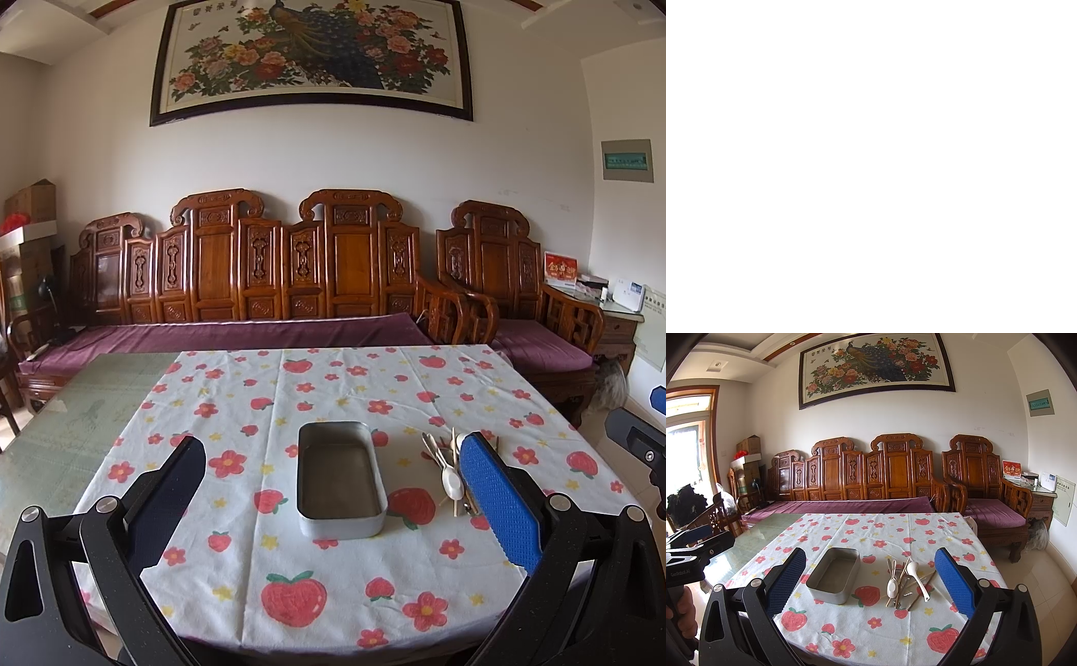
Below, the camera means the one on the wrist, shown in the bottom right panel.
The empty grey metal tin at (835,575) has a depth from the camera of 48.9 centimeters.
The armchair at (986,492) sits 130.2 centimeters from the camera.
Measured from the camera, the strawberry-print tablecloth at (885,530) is 76.3 centimeters away.
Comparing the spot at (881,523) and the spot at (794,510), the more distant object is the spot at (794,510).
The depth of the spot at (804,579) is 47.1 centimeters.
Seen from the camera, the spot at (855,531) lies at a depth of 76.8 centimeters.
